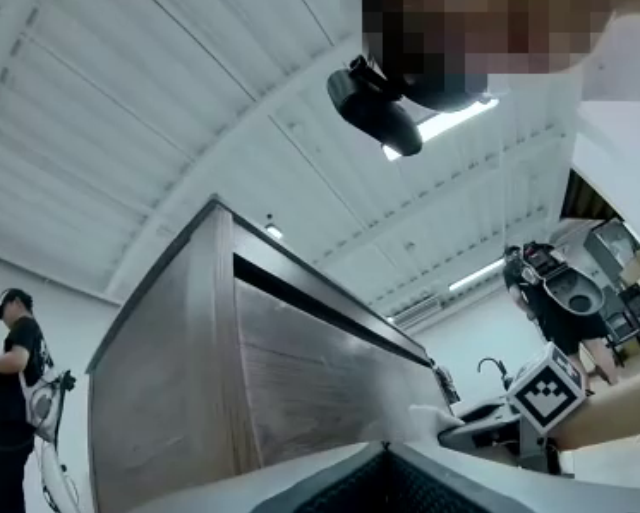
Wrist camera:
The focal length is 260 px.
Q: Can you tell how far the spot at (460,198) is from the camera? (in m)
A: 3.31
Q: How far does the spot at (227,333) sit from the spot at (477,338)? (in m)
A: 5.20
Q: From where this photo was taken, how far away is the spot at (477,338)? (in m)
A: 4.12
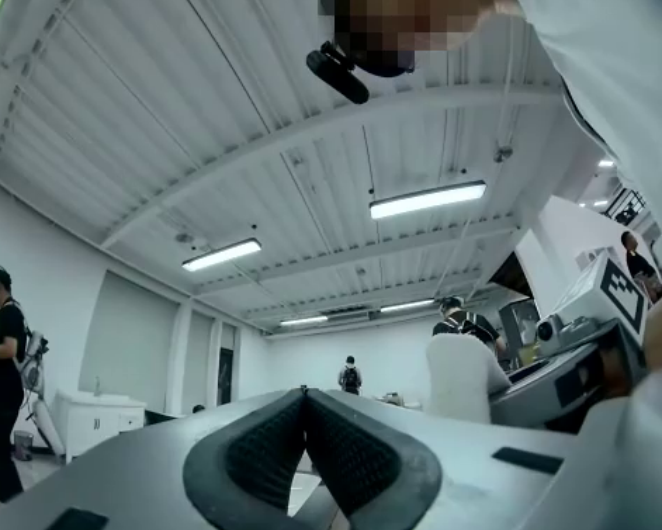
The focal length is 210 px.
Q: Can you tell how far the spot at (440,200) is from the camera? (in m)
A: 2.02
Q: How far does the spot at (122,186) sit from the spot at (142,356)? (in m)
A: 2.67
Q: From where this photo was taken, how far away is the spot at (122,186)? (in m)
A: 1.57
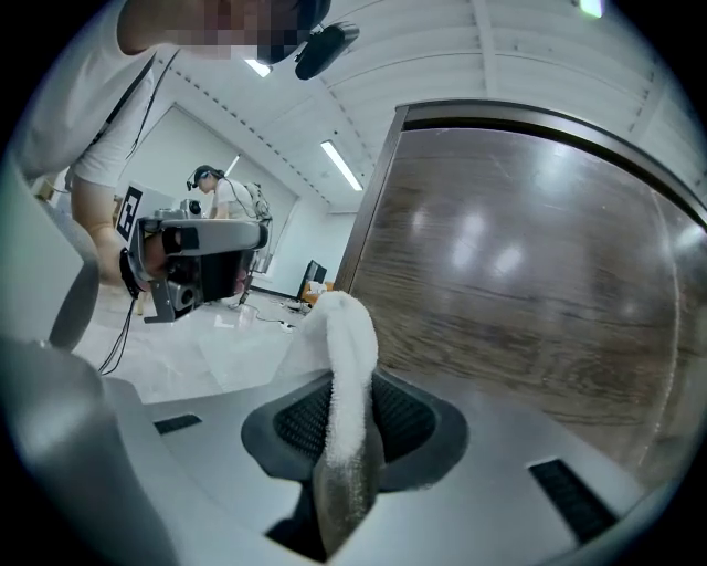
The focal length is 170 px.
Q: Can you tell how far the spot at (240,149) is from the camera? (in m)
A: 2.56
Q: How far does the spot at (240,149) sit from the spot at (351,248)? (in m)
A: 4.45
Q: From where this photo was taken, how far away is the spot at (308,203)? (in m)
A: 4.25
